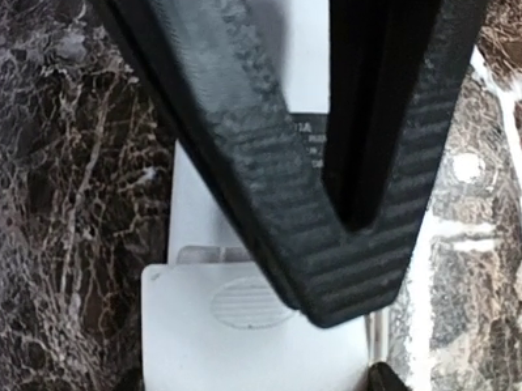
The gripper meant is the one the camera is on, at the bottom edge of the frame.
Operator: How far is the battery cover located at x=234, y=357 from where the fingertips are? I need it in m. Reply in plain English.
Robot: Straight-line range from the fingertips to the battery cover located at x=234, y=357: 0.013 m.
